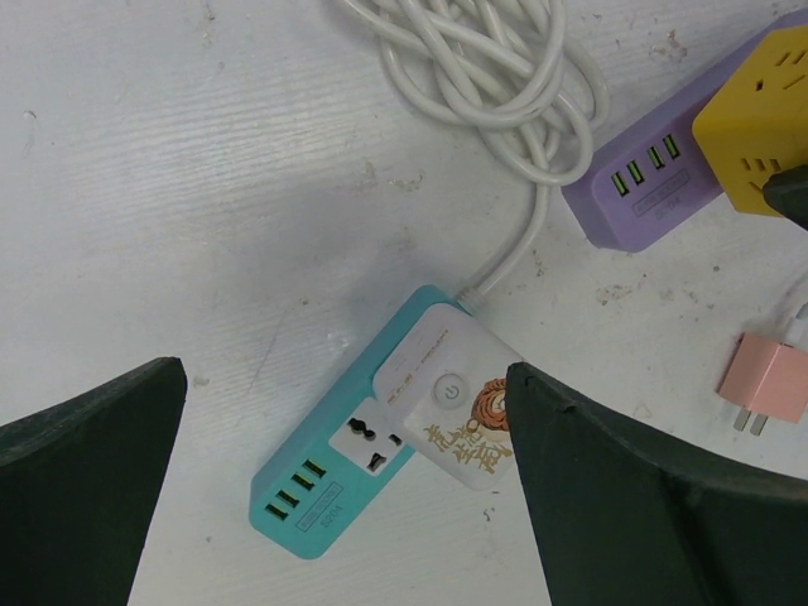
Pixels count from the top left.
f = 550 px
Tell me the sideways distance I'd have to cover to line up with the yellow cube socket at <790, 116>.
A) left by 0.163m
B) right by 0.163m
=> B
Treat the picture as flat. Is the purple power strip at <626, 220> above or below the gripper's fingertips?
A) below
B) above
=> B
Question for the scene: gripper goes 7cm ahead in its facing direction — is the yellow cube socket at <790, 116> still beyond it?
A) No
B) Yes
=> B
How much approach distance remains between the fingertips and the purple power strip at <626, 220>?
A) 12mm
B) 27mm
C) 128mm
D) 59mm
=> C
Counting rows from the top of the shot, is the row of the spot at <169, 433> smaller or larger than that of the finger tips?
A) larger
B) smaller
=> A
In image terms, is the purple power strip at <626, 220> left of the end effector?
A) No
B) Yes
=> A
